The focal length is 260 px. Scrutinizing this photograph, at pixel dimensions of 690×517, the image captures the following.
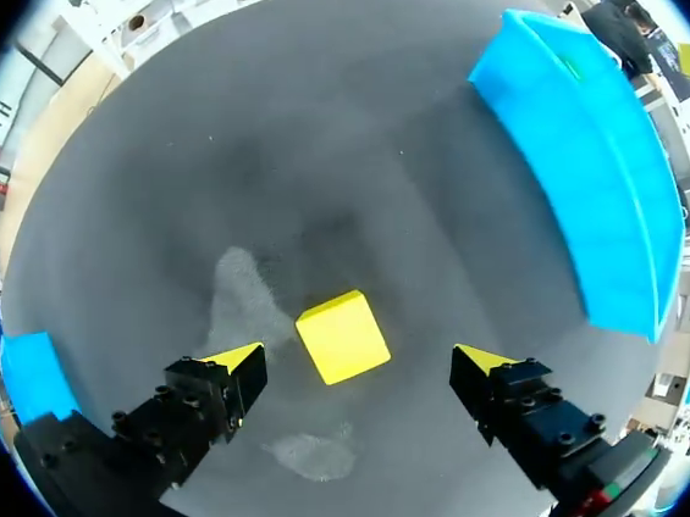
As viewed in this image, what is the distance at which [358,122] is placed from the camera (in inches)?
5.41

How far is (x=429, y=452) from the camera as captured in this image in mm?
129

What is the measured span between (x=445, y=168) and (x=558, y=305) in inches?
5.13

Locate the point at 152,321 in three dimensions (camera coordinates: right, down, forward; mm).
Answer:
(-123, 40, 127)

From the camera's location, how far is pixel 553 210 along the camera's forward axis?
5.24 inches

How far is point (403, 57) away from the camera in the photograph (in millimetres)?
142

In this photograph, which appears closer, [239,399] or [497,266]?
[239,399]

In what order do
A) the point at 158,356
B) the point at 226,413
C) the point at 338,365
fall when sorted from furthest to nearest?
the point at 158,356 → the point at 338,365 → the point at 226,413

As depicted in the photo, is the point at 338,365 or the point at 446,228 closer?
the point at 338,365

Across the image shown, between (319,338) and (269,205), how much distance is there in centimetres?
7.6

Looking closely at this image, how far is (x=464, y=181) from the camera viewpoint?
13.8 centimetres

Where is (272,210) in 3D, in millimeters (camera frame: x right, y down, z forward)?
(-39, -26, 133)

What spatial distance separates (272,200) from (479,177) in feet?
0.41

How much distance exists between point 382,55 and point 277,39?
0.08m

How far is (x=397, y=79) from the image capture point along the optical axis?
14.1 centimetres

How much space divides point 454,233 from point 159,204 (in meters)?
0.18

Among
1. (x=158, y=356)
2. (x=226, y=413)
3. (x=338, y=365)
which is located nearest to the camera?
(x=226, y=413)

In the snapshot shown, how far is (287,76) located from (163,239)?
132 mm

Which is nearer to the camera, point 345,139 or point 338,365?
point 338,365

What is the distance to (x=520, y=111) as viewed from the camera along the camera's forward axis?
113mm

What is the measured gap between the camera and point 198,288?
12.9 cm

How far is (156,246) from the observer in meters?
0.13

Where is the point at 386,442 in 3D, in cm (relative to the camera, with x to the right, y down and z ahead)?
(2.4, 11.5, 12.9)
